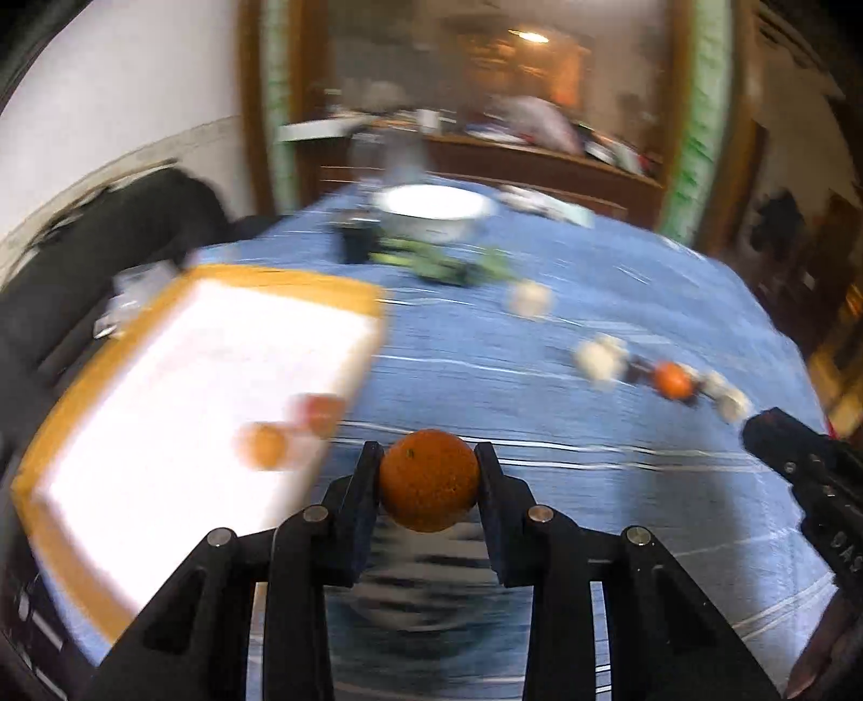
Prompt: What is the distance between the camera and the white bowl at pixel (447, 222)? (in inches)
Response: 14.8

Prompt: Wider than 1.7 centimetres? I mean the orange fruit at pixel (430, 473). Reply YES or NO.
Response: YES

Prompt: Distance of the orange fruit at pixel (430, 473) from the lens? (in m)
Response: 0.095

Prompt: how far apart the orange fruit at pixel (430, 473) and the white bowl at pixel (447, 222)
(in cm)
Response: 34.7

